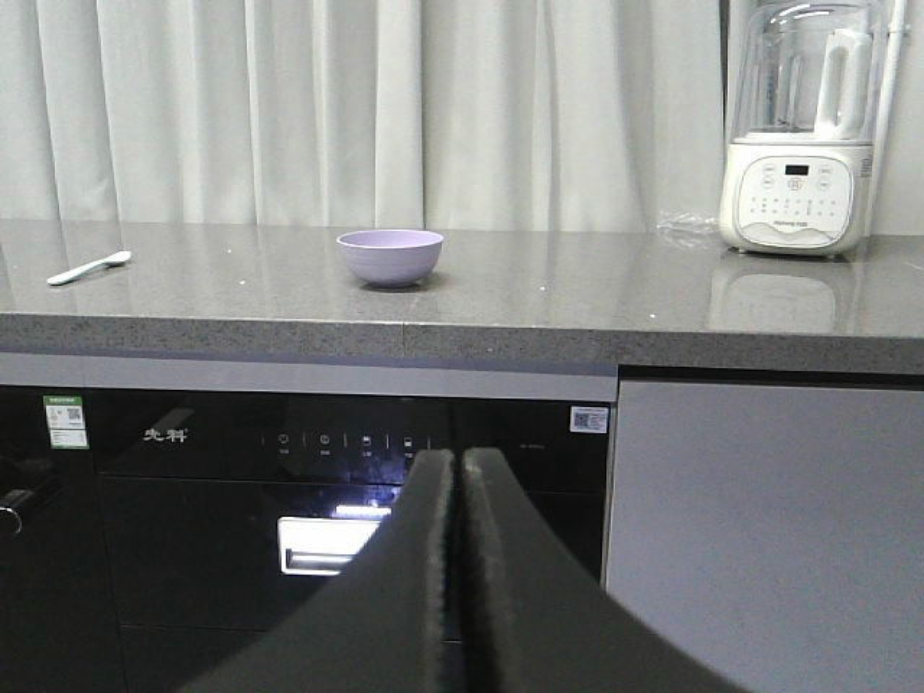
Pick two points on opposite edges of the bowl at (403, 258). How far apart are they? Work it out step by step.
Physical size: about 11.4 cm
Edges: (344, 258), (438, 258)
Size in the image = 438 - 344 = 94 px
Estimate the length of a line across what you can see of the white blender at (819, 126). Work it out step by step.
Physical size: about 21.0 cm
Edges: (736, 117), (872, 132)
Size in the image = sqrt((872 - 736)^2 + (132 - 117)^2) = 137 px
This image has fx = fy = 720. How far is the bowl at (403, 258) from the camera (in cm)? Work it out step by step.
Depth = focal length * physical size / size in the image = 720 * 11.4 / 94 = 87.3 cm
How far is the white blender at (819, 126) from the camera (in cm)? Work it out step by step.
Depth = focal length * physical size / size in the image = 720 * 21.0 / 137 = 110.4 cm
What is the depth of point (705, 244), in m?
1.205
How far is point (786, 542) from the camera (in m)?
0.803
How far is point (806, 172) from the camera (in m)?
1.029
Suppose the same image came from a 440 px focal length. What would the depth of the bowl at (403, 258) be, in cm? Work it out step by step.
Depth = focal length * physical size / size in the image = 440 * 11.4 / 94 = 53.4 cm
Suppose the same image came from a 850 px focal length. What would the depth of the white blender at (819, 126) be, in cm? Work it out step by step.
Depth = focal length * physical size / size in the image = 850 * 21.0 / 137 = 130.3 cm
